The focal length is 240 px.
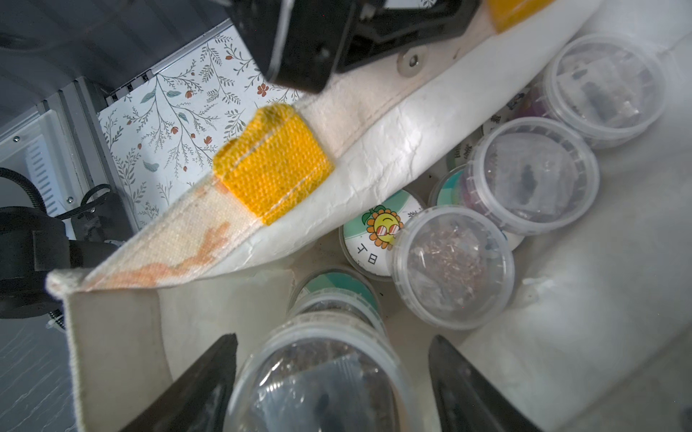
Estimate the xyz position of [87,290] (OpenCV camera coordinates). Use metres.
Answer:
(-0.086, 0.025, 0.083)

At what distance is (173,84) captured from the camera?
1.238 ft

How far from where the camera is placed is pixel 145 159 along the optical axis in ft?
1.182

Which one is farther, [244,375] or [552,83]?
[552,83]

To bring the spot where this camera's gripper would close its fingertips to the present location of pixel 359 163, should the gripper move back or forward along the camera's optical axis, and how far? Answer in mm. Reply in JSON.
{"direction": "forward", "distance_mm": 29}

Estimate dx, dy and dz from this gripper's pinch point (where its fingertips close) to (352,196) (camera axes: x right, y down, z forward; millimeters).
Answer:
(7, -59, 32)

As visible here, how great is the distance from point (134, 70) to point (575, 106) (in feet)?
1.904

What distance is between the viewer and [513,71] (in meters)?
0.137

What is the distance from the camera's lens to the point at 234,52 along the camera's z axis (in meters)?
0.375

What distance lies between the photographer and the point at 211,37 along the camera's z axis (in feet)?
1.276

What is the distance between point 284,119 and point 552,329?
0.483 ft

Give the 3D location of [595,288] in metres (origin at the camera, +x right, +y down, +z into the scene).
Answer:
(0.123, 0.034, 0.115)

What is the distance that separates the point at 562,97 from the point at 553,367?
0.154 meters

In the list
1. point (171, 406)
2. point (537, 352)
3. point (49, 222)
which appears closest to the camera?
point (171, 406)

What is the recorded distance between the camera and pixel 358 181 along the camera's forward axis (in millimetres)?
126

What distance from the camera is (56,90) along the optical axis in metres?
0.402

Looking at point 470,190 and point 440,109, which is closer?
point 440,109

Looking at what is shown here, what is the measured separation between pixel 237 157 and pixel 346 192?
0.183 ft

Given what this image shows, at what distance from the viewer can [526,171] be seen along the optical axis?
15.5cm

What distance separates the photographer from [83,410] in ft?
0.234

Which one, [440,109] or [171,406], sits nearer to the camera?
[171,406]

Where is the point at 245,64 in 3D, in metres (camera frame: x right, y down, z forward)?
(-0.138, -0.209, 0.368)

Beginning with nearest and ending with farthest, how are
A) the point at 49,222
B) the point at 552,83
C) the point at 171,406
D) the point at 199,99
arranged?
the point at 171,406 → the point at 552,83 → the point at 49,222 → the point at 199,99

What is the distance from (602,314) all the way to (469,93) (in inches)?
4.62

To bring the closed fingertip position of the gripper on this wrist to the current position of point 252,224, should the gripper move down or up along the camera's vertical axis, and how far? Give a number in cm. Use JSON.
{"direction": "up", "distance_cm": 4.6}

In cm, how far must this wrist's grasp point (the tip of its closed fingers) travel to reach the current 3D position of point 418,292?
7.0

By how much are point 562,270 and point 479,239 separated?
0.040 meters
